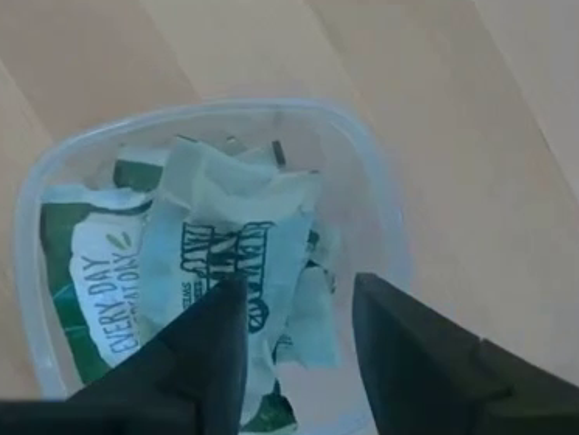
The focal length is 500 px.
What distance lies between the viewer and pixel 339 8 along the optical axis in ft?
0.52

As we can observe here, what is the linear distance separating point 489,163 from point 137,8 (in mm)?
123

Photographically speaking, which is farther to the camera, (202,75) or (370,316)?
(202,75)

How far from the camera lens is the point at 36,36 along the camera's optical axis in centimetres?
14.5

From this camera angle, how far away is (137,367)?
61mm

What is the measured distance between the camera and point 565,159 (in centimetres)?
17.4

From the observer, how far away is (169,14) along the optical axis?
150 mm

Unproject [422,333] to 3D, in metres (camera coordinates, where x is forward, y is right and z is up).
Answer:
(0.073, 0.019, -0.016)

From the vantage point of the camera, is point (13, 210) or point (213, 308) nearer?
point (213, 308)

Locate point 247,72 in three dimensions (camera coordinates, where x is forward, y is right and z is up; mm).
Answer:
(156, -13, 45)

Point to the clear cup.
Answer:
[364, 180]

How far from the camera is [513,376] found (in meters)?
0.06

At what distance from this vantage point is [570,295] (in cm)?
18.0

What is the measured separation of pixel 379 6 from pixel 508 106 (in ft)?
0.17

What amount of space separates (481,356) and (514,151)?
12.1 centimetres

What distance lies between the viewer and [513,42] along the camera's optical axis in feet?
0.55

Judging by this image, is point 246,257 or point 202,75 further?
point 202,75

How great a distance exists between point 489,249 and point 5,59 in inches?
6.52
